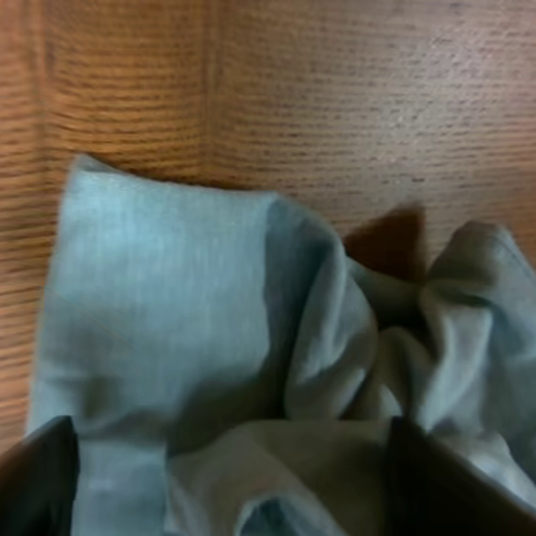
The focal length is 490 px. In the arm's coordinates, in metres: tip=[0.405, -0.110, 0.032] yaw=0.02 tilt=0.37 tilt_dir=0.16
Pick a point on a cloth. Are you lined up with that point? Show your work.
Cloth: at (237, 352)
Spot straight below the gripper: (191, 364)
Offset right in the image ~ 0.012 m
Offset up in the image ~ 0.001 m
Image right, in the arm's axes = (cos(yaw), sin(yaw)) = (cos(0.02), sin(0.02)) = (1.000, 0.020)
Image up, in the arm's axes = (-sin(yaw), cos(yaw)) = (-0.020, 1.000)
Move = offset right * image right + offset up * image up = 0.012 * (1.000, 0.020) + 0.001 * (-0.020, 1.000) = (0.012, 0.001) m
Target = tip + move = (0.405, -0.110) + (0.012, 0.001) = (0.417, -0.109) m
Distance to move = sqrt(0.012**2 + 0.001**2) = 0.012 m
Lined up (within 0.02 m)? 0.012 < 0.02, so yes
